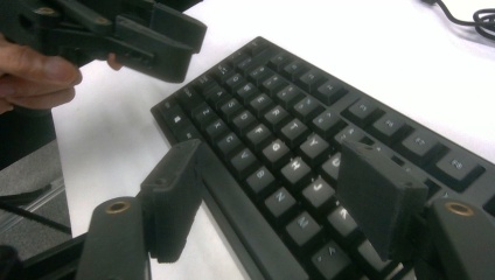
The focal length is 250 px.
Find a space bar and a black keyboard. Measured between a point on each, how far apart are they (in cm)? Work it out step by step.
Space bar: at (279, 265), depth ≈ 12.2 cm
Black keyboard: at (273, 113), depth ≈ 17.8 cm
Offset across the image ≈ 7.9 cm
Depth offset = 17.8 − 12.2 = 5.6 cm
Distance = √(offset across the image² + depth offset²) = √(7.9² + 5.6²) = 9.7 cm
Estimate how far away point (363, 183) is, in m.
0.082
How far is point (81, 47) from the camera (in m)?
0.128
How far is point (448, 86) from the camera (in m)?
0.180
